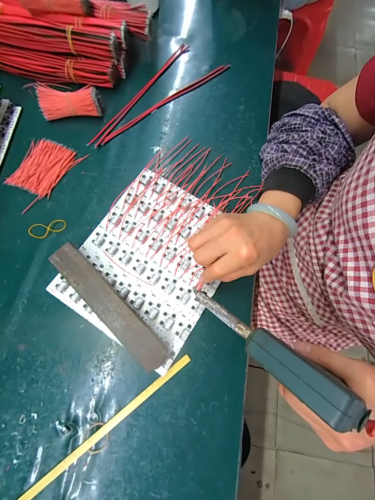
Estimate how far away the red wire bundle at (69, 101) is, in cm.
35.2
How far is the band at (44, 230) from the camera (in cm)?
31.1
